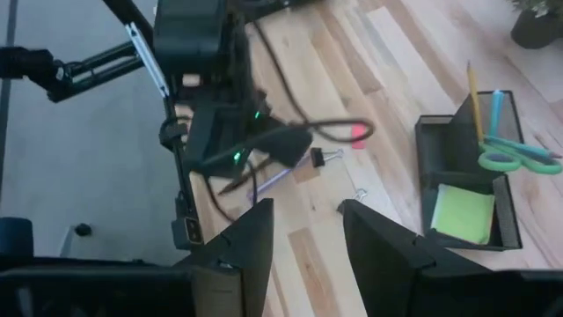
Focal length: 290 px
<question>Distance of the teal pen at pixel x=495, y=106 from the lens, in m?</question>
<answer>0.389 meters</answer>
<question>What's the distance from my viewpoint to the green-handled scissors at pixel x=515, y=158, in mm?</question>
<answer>321 millimeters</answer>
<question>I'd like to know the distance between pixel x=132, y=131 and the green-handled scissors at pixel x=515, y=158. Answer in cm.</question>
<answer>179.9 centimeters</answer>
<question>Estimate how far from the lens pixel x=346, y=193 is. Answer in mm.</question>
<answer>478 millimeters</answer>
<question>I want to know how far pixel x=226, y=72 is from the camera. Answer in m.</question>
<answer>0.253 meters</answer>
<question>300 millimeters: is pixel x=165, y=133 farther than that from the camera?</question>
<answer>yes</answer>
